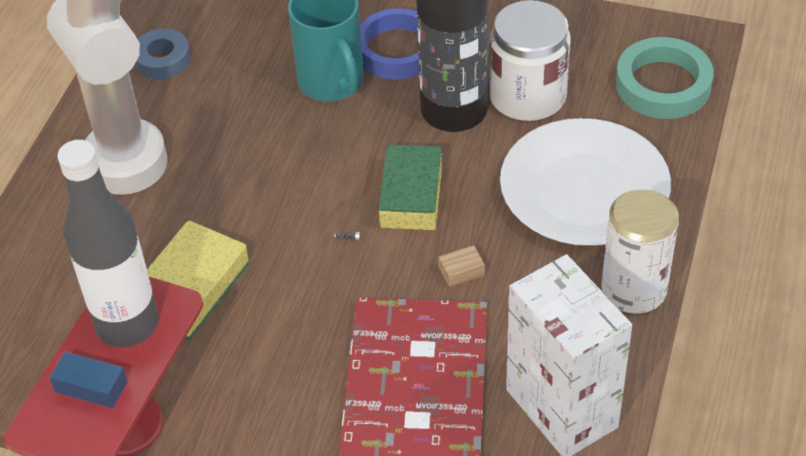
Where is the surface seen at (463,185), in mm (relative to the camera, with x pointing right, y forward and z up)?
(65, 1625, 46)

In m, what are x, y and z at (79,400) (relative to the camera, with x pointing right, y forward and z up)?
(-0.290, 1.343, -0.155)

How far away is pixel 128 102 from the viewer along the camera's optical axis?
5.141 ft

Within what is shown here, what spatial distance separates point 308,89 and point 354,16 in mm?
115

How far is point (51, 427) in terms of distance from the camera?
1.326 m

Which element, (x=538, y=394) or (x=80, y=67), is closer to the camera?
(x=538, y=394)

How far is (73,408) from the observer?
1.337 metres

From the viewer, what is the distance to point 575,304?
1309 millimetres

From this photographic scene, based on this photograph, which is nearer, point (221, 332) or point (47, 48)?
point (221, 332)

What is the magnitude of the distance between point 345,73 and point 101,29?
0.321 meters

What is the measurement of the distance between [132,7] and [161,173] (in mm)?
290

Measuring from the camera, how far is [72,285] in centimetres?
155.7

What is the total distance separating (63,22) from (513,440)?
605 millimetres

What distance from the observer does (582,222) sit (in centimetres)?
158.0

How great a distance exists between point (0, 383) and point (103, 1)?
1.277ft

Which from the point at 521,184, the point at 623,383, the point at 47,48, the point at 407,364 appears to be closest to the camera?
the point at 623,383

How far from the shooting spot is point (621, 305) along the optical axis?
149.8 centimetres

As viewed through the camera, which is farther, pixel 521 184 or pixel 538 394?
pixel 521 184

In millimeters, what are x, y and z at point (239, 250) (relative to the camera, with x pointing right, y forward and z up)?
(-168, 1537, -23)

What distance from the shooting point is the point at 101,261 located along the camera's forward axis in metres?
1.281

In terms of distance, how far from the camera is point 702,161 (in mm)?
1635

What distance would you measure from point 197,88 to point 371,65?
0.203 meters

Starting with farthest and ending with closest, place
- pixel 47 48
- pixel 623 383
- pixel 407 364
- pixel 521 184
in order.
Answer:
pixel 47 48 > pixel 521 184 > pixel 407 364 > pixel 623 383
